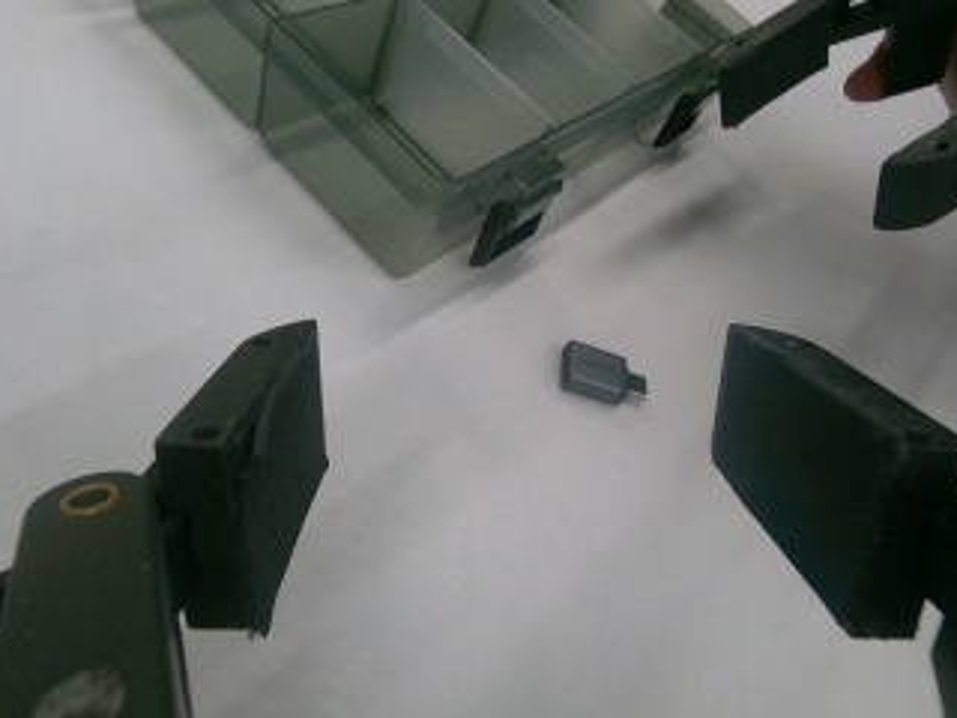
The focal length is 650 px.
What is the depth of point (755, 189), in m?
0.283
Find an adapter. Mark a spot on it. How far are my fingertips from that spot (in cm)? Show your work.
Where the fingertips would meet: pixel (512, 370), depth: about 11.2 cm
Adapter: pixel (599, 372), depth: about 18.8 cm
Ahead = object depth - fingertip depth = 18.8 - 11.2 = 7.6 cm
Right of the fingertips: about 3.2 cm
Down from the fingertips: about 0.2 cm
Straight-line distance = sqrt(ahead^2 + right^2 + down^2) = sqrt(7.6^2 + 3.2^2 + 0.2^2) = 8.2 cm
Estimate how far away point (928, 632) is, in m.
0.194
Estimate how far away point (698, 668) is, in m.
0.161
